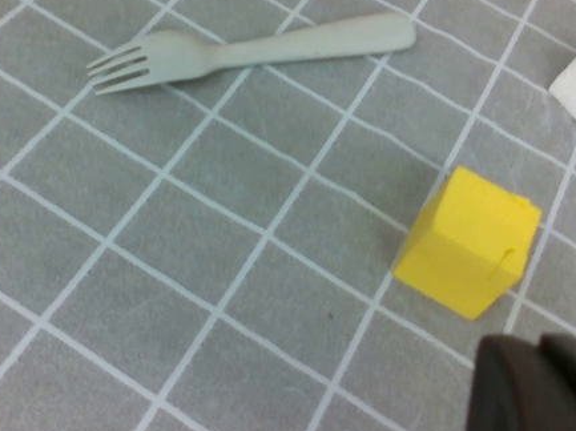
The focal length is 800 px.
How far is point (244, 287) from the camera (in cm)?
29.6
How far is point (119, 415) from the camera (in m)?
0.263
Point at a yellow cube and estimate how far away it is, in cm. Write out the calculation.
Location: (468, 241)
Opposite edges: (440, 304), (499, 186)
Span in pixels = √((499 − 440)² + (304 − 186)²) = 132 px
True span ≈ 5.0 cm
Depth = focal length × true span / span in pixels = 800 × 5.0 / 132 = 30.3 cm
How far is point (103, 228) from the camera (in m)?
0.298
